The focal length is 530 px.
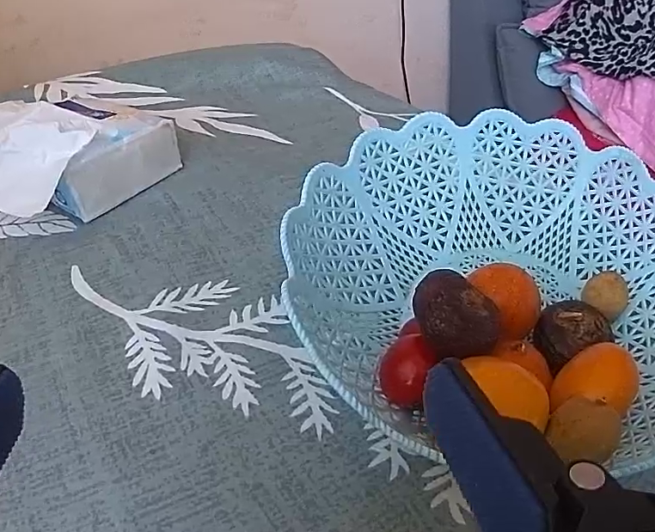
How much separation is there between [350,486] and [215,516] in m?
0.052

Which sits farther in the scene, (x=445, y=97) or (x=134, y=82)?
(x=445, y=97)

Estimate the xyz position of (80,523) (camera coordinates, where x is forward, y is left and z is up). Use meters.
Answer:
(0.168, 0.088, -0.101)

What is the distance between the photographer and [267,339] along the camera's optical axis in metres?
0.250

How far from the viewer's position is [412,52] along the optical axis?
1.432 m

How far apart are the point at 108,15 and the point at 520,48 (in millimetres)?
1062

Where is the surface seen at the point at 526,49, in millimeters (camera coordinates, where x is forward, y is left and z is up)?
(1305, -573, 571)

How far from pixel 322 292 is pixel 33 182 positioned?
0.629 feet

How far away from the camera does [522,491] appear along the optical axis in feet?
0.250

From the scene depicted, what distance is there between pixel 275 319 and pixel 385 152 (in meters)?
0.106

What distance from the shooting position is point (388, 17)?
1332 mm

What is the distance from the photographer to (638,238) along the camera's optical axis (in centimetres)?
25.4

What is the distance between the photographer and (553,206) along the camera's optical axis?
0.287 meters

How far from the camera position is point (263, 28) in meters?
1.148

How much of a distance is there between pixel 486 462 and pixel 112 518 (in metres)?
0.147

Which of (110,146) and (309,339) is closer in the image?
(309,339)

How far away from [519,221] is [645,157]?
110.8 centimetres

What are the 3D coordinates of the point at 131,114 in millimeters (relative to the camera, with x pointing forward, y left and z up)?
(335, 132, 104)

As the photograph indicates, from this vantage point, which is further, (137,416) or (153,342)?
(153,342)

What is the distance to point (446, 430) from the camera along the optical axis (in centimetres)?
10.7

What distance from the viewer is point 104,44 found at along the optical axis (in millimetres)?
959

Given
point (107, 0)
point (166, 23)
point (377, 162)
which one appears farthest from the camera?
point (166, 23)

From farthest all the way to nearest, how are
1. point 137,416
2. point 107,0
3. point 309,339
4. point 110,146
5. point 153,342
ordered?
1. point 107,0
2. point 110,146
3. point 153,342
4. point 137,416
5. point 309,339
